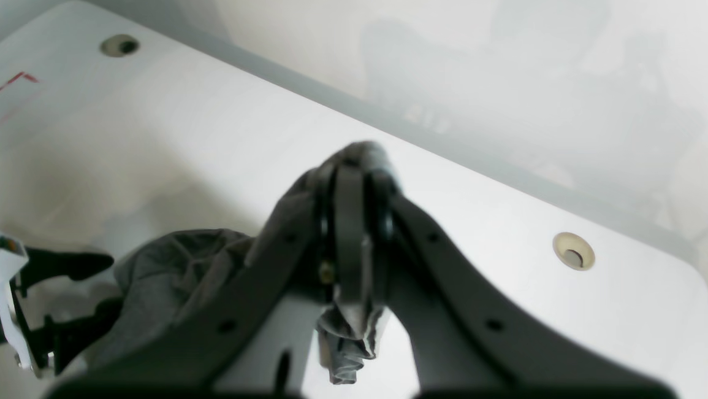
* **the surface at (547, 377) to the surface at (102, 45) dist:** 86 centimeters
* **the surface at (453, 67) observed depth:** 59 centimeters
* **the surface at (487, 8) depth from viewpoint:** 50 centimeters
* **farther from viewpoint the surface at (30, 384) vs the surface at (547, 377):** the surface at (30, 384)
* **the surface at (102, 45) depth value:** 66 centimeters
